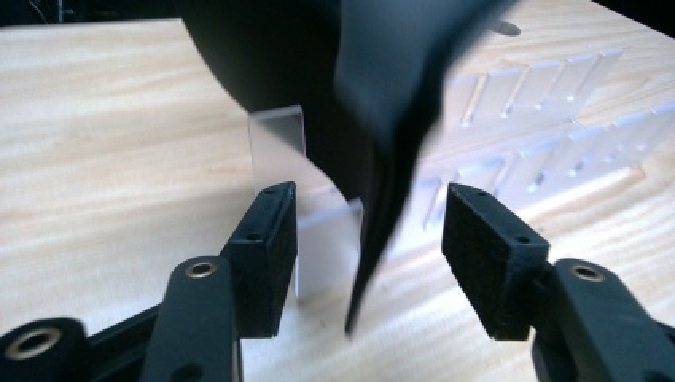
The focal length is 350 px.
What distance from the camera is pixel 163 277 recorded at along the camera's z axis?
0.214 meters

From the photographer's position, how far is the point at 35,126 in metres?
0.248

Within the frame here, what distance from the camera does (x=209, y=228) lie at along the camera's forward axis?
26.2 centimetres

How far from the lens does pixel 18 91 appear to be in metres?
0.266

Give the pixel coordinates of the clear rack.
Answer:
(542, 104)

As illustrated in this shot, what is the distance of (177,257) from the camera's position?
0.228 meters
